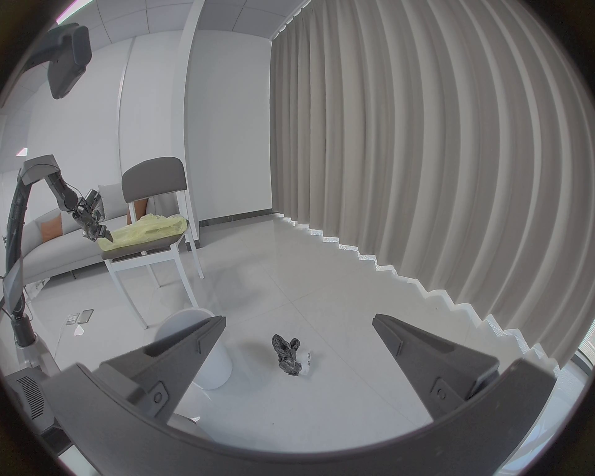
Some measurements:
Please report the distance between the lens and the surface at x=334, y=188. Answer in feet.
4.6 feet.
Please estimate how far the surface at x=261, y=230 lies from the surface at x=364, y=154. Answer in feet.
4.4 feet.
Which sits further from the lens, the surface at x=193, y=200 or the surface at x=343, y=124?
The surface at x=193, y=200.
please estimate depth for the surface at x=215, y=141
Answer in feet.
5.8 feet.
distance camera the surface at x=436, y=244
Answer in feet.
2.4 feet.
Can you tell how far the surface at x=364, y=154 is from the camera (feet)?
3.6 feet.
